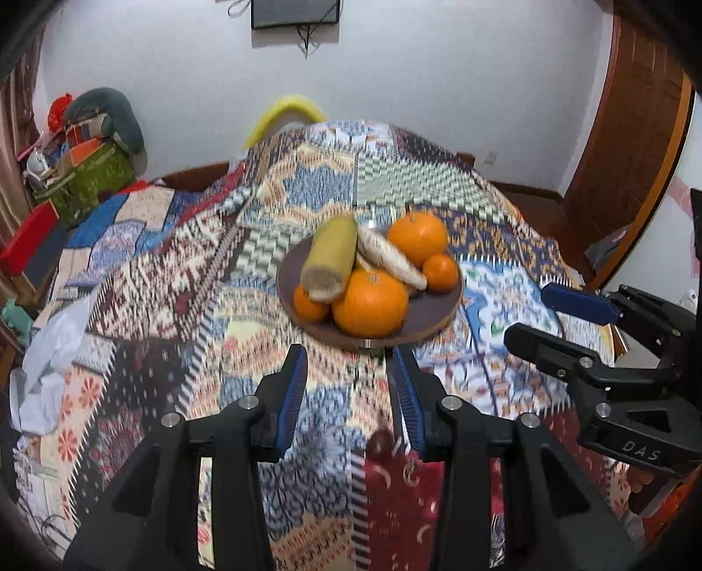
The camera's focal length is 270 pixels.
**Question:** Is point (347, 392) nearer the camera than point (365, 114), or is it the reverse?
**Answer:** Point (347, 392)

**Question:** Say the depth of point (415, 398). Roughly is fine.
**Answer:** 81 mm

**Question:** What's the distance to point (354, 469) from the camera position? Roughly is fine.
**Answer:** 159 mm

